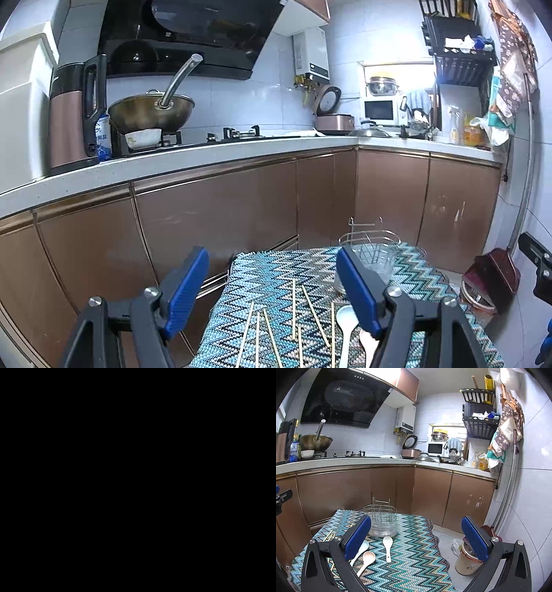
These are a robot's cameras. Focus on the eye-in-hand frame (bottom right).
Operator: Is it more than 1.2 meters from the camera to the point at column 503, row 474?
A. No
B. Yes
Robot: A
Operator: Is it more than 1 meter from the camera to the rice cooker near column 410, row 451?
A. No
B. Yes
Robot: B
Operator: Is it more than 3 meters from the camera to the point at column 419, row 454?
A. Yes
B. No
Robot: B
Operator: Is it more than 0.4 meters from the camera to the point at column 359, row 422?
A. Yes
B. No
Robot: A
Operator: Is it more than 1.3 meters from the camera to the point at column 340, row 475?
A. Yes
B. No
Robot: B
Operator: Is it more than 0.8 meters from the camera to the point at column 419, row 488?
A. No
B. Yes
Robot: B
